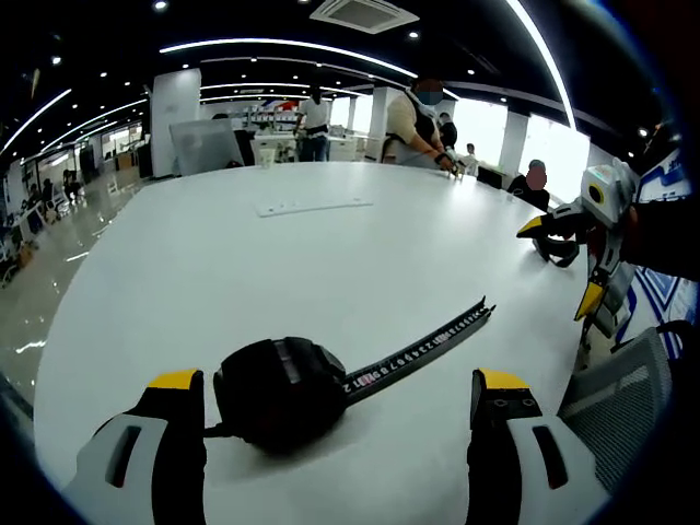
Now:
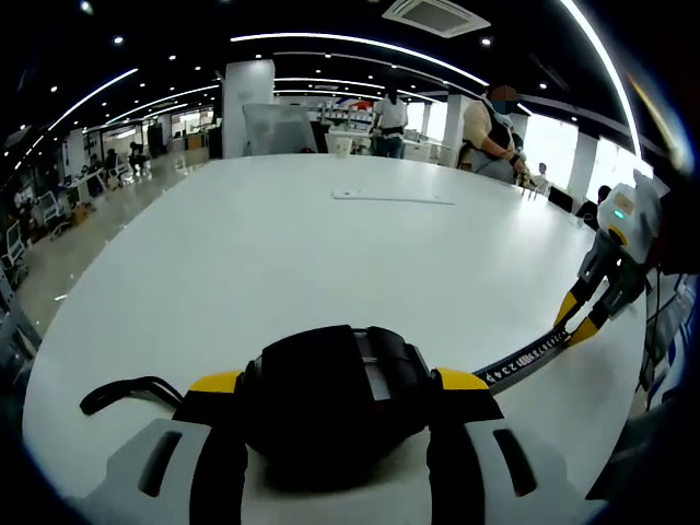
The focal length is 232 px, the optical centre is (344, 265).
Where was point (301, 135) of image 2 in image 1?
[227, 147]
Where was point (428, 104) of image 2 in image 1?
[353, 98]
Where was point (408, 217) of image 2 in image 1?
[329, 224]
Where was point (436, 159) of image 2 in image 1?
[363, 151]
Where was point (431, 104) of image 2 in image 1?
[356, 98]
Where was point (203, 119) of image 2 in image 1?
[132, 136]
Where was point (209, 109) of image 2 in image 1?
[137, 125]
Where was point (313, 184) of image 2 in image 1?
[241, 202]
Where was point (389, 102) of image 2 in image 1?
[313, 102]
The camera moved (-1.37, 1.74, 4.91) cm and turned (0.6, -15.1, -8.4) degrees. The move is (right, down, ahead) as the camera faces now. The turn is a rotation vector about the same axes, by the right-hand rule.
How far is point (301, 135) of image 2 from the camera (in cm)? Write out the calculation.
In image 1: (227, 147)
Lens distortion: too large to triangulate
Estimated depth ≈ 113.8 cm
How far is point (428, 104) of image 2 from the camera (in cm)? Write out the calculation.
In image 1: (353, 98)
Lens distortion: too large to triangulate
Estimated depth ≈ 508.9 cm
